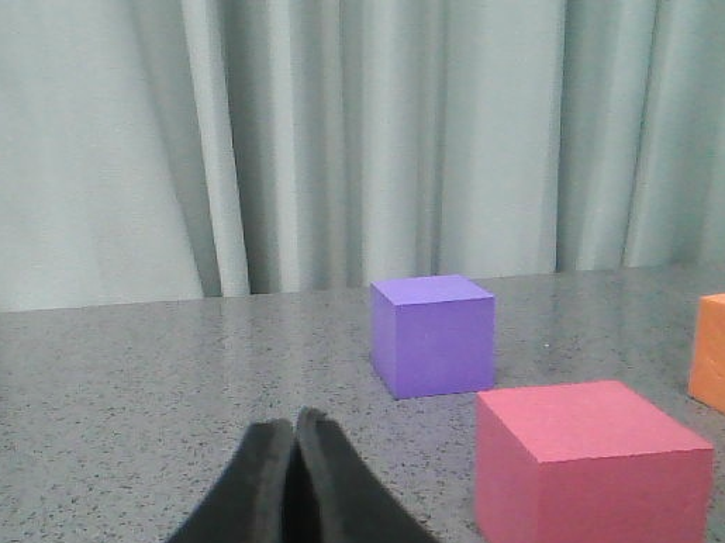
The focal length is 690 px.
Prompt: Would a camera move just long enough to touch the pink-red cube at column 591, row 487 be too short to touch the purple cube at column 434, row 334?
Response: yes

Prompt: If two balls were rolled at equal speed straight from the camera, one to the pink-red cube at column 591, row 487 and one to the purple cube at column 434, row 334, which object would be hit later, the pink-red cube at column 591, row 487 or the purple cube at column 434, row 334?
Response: the purple cube

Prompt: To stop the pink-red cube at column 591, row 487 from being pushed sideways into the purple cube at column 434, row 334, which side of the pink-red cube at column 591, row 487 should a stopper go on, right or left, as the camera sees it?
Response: left

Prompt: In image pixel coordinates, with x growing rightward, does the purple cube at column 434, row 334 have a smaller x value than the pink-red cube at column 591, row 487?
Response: yes

